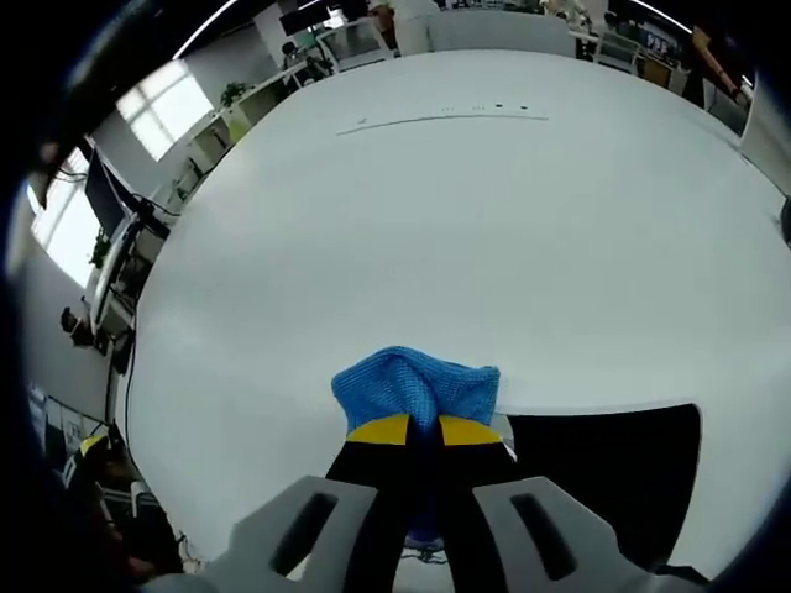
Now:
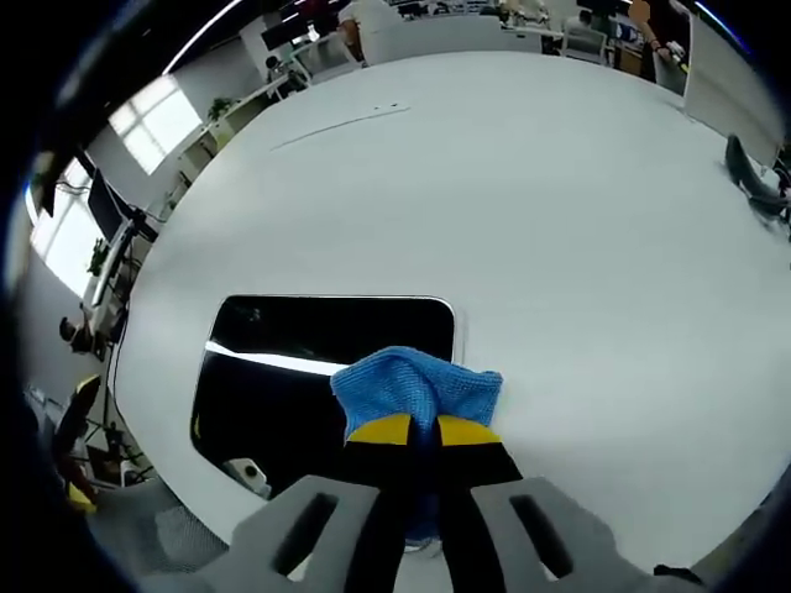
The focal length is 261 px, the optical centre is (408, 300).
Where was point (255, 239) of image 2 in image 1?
[409, 291]
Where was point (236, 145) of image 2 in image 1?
[278, 126]
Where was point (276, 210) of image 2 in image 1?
[433, 243]
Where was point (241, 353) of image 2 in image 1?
hidden
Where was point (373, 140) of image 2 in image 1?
[542, 160]
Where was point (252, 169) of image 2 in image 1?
[331, 159]
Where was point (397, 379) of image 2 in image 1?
moved
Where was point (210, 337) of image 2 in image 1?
hidden
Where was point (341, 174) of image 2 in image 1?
[532, 207]
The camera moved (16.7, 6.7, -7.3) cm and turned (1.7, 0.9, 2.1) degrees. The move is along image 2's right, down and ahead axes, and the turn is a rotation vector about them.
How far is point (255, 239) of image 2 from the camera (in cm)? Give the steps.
Same point in image 1: (409, 291)
Lens distortion: too large to triangulate
Depth by eye: about 24.6 cm
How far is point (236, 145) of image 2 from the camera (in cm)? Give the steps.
Same point in image 1: (278, 126)
Lens distortion: too large to triangulate
Depth by eye: about 50.8 cm
